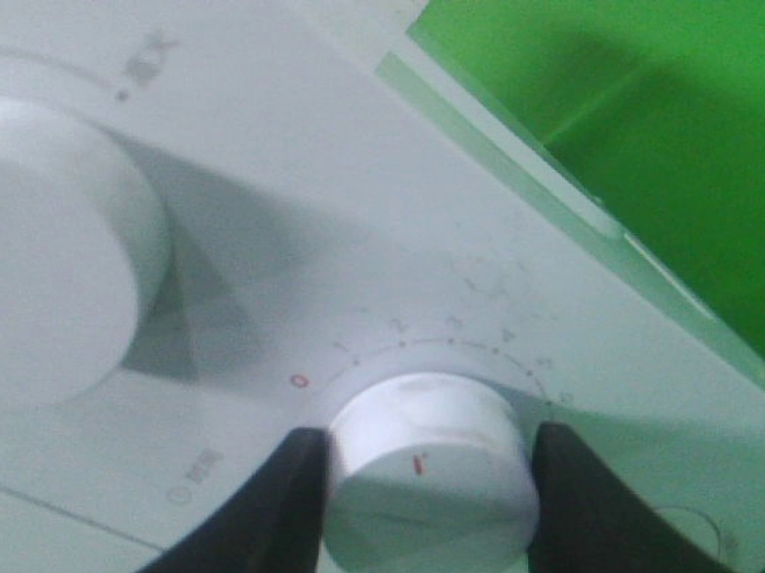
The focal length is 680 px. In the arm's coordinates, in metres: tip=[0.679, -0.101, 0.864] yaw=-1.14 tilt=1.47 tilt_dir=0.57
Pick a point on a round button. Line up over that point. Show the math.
Round button: pixel (78, 245)
Going straight down, the gripper lands at: (424, 478)
Gap right in the picture: about 0.016 m (measured in the arm's xy plane; from this camera angle, the point appears left of the landing spot)
Gap up in the picture: about -0.012 m (measured in the arm's xy plane; from this camera angle, the point appears above the landing spot)
Picture right, in the arm's axes = (cos(yaw), sin(yaw)) = (cos(-1.14), sin(-1.14)) = (0.418, -0.909)
Picture up, in the arm's axes = (-sin(yaw), cos(yaw)) = (0.909, 0.418)
Move = gap right * picture right + gap up * picture up = 0.016 * (0.418, -0.909) + (-0.012) * (0.909, 0.418) = (-0.004, -0.020) m
Goal = tip + move = (0.679, -0.101) + (-0.004, -0.020) = (0.675, -0.121) m
Length of the move = sqrt((-0.004)^2 + (-0.020)^2) = 0.02040 m
Lined up already (within 0.02 m)? 0.02040 >= 0.02, so no
